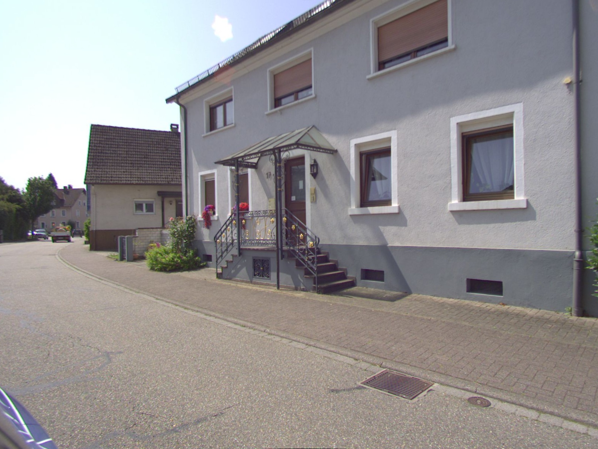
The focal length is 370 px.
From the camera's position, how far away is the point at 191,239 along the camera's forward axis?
13.3 metres

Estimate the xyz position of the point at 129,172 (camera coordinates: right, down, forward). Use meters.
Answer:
(-12.00, -3.61, 26.83)

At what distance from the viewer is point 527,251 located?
568 centimetres

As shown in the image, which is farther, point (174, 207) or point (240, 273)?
point (174, 207)

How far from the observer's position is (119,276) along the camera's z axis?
1192 centimetres

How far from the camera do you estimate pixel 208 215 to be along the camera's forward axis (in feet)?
41.0

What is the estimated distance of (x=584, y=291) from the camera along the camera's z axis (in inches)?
202

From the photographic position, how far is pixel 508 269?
591cm

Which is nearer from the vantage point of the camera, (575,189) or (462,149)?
(575,189)

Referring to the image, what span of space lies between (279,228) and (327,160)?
1974 mm

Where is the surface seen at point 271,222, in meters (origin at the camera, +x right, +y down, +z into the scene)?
(-0.61, -0.05, 8.43)

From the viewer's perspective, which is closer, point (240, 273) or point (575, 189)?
point (575, 189)

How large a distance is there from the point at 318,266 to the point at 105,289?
5.76 m

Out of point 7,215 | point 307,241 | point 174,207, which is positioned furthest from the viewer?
point 7,215

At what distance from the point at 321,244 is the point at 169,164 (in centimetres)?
2337

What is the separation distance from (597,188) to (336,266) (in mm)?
4928

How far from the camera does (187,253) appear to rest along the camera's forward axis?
13.5 m

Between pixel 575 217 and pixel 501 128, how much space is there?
70.8 inches

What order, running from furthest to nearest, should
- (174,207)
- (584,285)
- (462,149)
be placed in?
(174,207) → (462,149) → (584,285)

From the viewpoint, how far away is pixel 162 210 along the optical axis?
27.4 m

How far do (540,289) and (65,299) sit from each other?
30.2ft

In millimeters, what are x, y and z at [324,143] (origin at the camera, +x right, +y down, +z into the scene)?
(606, -1859, 8739)

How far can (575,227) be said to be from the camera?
5.31 meters
